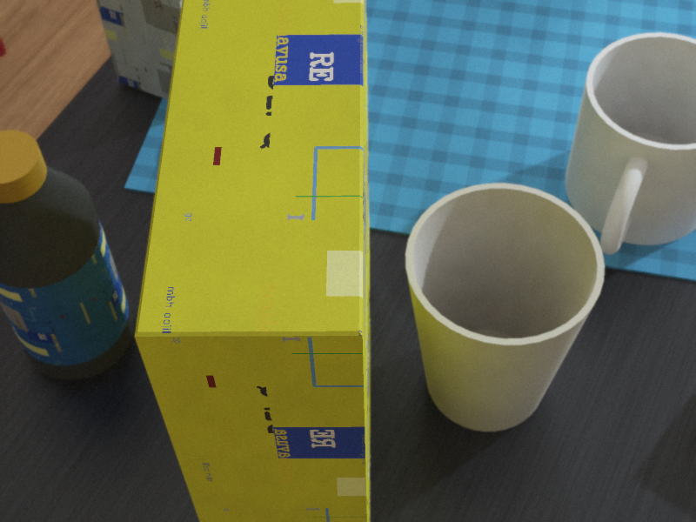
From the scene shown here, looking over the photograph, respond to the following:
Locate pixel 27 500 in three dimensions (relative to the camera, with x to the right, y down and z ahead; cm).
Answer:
(-15.5, 11.6, 52.9)

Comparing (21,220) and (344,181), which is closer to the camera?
(344,181)

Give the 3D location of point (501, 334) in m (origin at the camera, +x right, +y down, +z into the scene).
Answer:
(0.080, 0.038, 0.572)

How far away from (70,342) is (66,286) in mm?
45

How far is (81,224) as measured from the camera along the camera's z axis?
0.494 metres

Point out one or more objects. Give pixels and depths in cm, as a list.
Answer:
- cup (500, 291): 55.0 cm

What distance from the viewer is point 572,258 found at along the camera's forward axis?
50.1 centimetres

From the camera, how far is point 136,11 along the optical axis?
0.622m

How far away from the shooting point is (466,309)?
1.835 feet

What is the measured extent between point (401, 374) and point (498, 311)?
0.059 m

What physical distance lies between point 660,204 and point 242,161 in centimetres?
34.6

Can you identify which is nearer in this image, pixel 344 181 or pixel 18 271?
pixel 344 181

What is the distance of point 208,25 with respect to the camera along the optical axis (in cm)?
31.8

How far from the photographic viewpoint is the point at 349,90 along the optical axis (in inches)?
11.90

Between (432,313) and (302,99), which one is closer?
(302,99)

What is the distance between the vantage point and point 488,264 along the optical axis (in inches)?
21.12

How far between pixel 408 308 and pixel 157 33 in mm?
214

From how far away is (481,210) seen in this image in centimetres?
50.8
